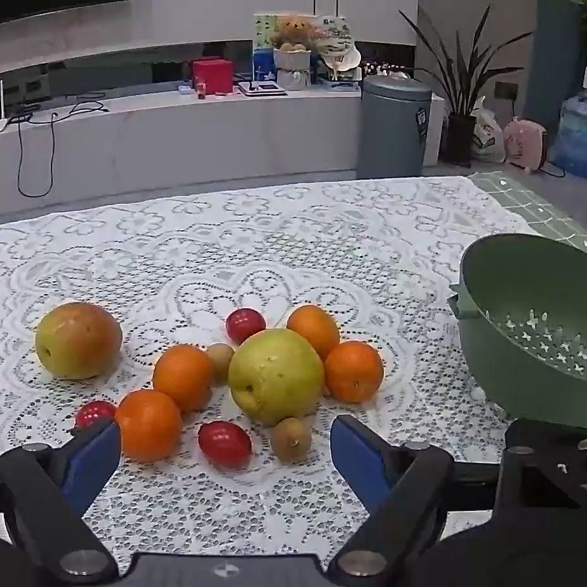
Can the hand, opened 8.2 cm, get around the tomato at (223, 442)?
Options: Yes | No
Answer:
Yes
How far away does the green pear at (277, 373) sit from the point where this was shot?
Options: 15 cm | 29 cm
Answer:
29 cm
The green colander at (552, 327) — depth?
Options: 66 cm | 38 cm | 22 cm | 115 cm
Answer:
38 cm
